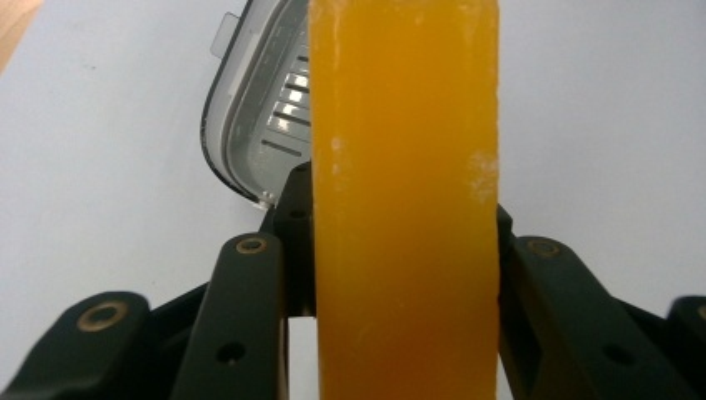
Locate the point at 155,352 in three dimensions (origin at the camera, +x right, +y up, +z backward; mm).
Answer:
(-35, -27, -63)

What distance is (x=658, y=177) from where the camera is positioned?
0.673 feet

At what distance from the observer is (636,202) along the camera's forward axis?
0.205 metres

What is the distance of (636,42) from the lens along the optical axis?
212 millimetres

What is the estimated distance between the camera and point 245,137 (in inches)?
7.38

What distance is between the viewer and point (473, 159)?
72mm

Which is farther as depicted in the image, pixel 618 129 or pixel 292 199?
pixel 618 129

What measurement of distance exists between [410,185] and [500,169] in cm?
15.9

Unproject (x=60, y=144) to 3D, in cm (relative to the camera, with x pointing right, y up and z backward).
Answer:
(-18.7, 3.6, -22.9)

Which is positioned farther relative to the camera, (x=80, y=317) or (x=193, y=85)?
(x=193, y=85)

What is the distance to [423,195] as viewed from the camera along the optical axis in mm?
71

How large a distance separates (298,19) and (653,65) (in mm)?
207

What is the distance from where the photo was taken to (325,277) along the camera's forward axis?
0.244ft

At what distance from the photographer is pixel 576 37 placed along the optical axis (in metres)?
0.214

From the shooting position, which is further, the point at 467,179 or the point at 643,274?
the point at 643,274

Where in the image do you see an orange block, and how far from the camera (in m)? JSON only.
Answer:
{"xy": [405, 200], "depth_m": 0.071}
